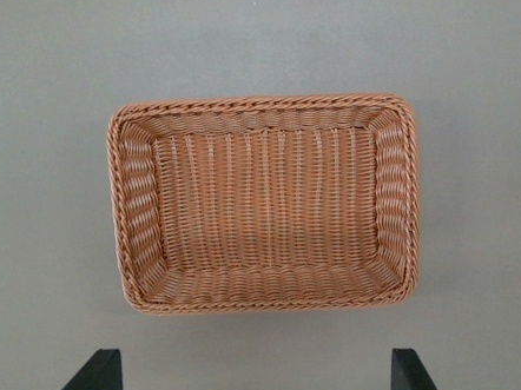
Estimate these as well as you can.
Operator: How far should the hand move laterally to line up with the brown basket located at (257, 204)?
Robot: Left by 27 mm.
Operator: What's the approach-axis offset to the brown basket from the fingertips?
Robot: 410 mm.
